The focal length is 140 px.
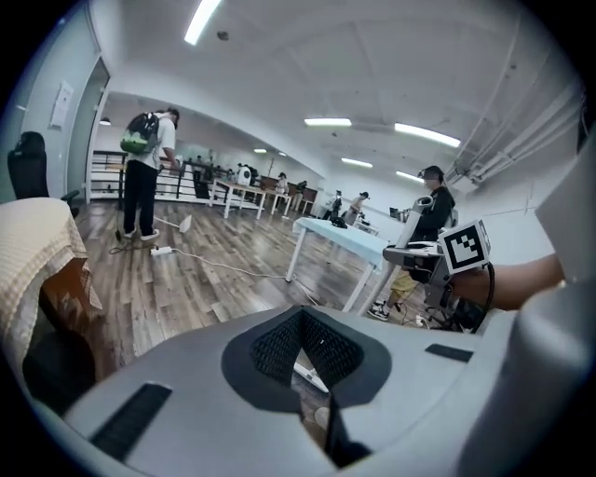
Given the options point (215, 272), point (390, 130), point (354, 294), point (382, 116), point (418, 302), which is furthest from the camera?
point (390, 130)

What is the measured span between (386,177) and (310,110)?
3.988 meters

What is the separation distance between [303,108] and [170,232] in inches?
177.79

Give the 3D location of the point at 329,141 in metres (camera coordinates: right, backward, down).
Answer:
(1.138, -4.922, -3.789)

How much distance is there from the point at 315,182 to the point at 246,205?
12.085 feet

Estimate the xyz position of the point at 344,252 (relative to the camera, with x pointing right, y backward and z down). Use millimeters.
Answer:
(1074, -3376, 386)

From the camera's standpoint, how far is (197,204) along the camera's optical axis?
3005mm

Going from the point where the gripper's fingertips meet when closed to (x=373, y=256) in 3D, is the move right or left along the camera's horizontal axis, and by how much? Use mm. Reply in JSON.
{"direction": "right", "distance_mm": 543}

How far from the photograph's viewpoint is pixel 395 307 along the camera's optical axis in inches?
65.19

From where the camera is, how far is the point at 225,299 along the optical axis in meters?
1.043

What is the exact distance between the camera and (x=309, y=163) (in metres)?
5.604

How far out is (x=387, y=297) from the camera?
6.218 ft

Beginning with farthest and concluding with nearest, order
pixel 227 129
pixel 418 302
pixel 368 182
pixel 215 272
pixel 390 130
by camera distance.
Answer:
1. pixel 368 182
2. pixel 227 129
3. pixel 390 130
4. pixel 418 302
5. pixel 215 272

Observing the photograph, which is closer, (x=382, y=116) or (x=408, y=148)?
(x=382, y=116)

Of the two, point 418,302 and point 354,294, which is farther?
point 418,302

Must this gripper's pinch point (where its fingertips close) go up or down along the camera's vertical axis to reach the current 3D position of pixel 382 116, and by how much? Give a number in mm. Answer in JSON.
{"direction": "up", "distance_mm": 3011}

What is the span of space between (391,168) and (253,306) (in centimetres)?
646.3

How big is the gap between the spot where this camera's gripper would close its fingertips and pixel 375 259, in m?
1.031

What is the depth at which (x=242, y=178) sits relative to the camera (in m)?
2.784

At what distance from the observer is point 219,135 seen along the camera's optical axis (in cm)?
343.2

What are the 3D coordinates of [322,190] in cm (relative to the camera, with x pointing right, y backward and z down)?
(108.2, -665.2, -224.5)

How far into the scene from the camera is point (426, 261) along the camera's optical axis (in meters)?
0.189

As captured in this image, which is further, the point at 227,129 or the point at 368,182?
the point at 368,182

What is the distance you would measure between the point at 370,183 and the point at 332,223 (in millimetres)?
5297

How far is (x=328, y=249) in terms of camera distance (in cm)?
317.1

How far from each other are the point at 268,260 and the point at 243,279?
558mm

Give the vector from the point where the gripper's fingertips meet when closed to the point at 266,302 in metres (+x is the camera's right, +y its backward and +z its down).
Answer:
(-0.312, -1.074, 0.542)
